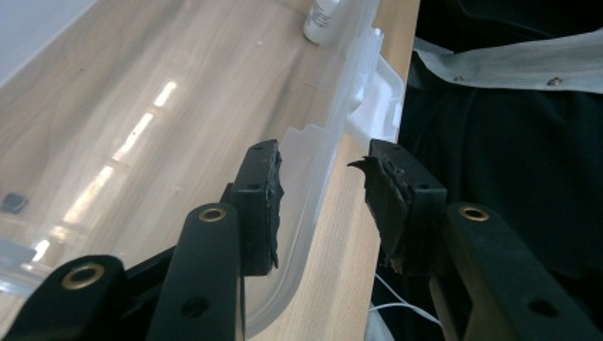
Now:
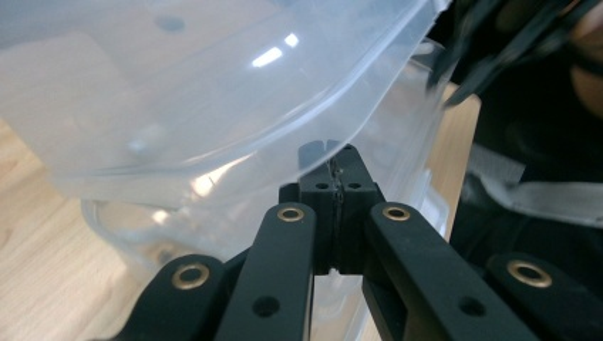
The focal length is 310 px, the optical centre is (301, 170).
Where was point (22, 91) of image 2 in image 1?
out of view
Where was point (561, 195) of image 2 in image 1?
[506, 61]
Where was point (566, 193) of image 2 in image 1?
[512, 58]
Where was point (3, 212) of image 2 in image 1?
out of view
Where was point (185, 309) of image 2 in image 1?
on the gripper
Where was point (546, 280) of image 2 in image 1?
on the gripper
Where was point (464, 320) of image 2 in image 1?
on the gripper
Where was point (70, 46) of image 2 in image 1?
out of view
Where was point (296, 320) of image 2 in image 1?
on the gripper
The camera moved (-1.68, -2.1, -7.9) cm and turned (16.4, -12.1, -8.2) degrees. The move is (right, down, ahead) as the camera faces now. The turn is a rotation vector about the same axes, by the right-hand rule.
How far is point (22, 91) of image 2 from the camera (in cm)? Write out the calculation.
In image 1: out of view, so can't triangulate
Depth ~ 32.7 cm
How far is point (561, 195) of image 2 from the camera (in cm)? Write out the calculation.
In image 1: (506, 61)
Lens distortion: small
Corrected for the turn = (506, 61) rotated by (-16.4, 12.1, 8.2) degrees = (613, 182)
Shift in x = 613 - 561 = 52 px
Pixels from centre = 613 - 301 = 312 px
Depth = (focal length * move right - pixels from centre * move ahead) / shift = (310 * (-1.68) - 312 * (-7.9)) / 52 = (-520.8 - (-2464.8)) / 52 = 1944 / 52 = 37.4 cm
